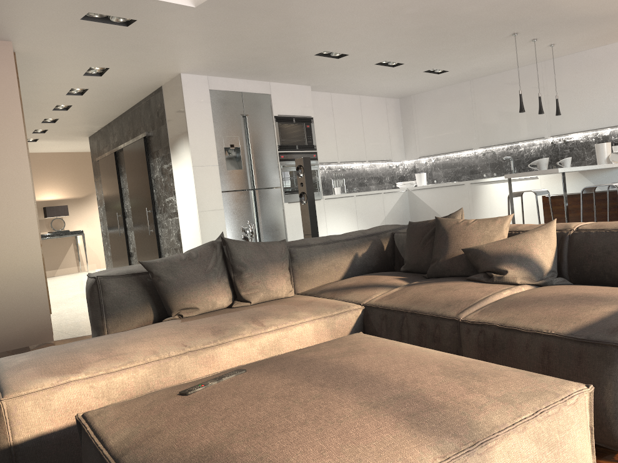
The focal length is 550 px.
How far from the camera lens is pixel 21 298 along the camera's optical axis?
4798 millimetres

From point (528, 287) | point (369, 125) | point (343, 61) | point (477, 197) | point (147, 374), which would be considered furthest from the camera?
point (369, 125)

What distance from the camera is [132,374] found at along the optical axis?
7.23 ft

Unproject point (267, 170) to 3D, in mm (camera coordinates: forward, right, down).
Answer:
(6955, -513, -769)

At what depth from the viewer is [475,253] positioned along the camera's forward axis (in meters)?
2.76

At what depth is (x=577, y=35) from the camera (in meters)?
5.96

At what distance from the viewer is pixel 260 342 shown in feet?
8.12

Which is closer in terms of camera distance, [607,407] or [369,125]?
[607,407]

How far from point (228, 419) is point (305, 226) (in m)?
2.86

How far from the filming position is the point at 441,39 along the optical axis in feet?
18.7

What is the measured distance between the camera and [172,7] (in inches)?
168

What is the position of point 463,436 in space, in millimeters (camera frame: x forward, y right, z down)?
(1168, 334, 446)

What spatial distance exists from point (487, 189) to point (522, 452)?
686 cm

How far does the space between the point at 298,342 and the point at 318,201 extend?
197 inches

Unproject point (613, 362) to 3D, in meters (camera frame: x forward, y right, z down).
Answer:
(1.65, 0.96, 0.42)

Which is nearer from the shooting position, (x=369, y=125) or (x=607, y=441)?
(x=607, y=441)

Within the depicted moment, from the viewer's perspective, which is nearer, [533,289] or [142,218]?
[533,289]

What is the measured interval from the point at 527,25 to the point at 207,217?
402 centimetres

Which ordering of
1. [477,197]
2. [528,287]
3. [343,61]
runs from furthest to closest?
[477,197] > [343,61] > [528,287]

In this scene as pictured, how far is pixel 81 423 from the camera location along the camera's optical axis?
1.66 m

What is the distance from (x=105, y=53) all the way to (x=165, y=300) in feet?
11.1

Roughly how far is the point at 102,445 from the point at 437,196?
7.37 metres

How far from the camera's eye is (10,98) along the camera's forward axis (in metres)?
4.78
